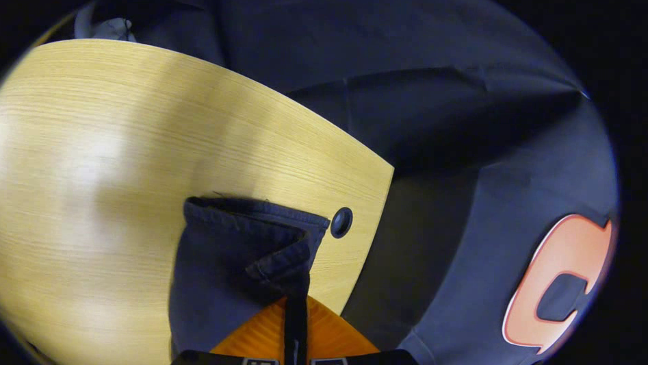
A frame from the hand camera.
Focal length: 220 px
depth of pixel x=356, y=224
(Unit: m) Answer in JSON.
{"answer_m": 0.402}
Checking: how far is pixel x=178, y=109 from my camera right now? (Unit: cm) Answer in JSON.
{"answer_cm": 15.7}
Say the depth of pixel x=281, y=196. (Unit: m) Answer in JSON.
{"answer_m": 0.263}
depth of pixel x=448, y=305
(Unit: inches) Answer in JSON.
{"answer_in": 11.1}
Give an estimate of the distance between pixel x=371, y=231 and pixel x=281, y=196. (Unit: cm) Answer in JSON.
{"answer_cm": 26.4}
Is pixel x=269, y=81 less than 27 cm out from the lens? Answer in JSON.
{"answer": false}
